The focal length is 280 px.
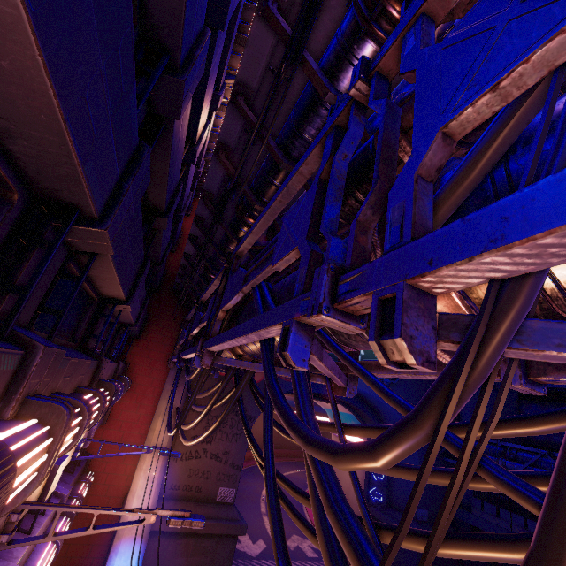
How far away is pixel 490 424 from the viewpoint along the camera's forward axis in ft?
4.27

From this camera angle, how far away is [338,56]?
3.67 m

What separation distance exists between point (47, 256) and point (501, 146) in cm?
406

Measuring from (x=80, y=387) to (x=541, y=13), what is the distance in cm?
785

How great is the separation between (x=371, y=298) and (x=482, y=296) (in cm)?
80

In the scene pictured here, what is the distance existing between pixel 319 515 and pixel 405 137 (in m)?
3.49

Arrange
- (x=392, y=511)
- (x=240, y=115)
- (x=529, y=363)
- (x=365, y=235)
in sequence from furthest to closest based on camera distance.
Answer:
(x=392, y=511)
(x=240, y=115)
(x=529, y=363)
(x=365, y=235)

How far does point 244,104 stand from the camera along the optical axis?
16.8ft

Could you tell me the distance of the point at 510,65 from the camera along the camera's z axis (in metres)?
1.15

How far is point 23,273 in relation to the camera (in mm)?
3215

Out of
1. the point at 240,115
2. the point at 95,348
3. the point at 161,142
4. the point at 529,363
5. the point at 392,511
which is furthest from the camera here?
the point at 392,511

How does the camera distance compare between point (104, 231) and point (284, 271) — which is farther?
point (284, 271)

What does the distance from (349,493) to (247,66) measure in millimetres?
32678

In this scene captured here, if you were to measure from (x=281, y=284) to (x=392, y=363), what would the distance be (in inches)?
124

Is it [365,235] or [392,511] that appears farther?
[392,511]

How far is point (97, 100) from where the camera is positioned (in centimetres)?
254

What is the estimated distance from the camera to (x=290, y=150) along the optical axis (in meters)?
5.10

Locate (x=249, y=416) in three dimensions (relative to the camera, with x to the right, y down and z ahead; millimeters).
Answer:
(-1948, 7819, 16625)

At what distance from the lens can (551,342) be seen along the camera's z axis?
1.07m

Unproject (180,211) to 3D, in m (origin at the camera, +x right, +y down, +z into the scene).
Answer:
(-5.23, -3.65, 14.49)

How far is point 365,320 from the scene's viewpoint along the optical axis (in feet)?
5.87

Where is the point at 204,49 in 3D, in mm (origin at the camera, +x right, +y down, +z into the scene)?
(-1479, -4403, 5348)

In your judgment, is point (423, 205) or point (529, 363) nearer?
point (423, 205)
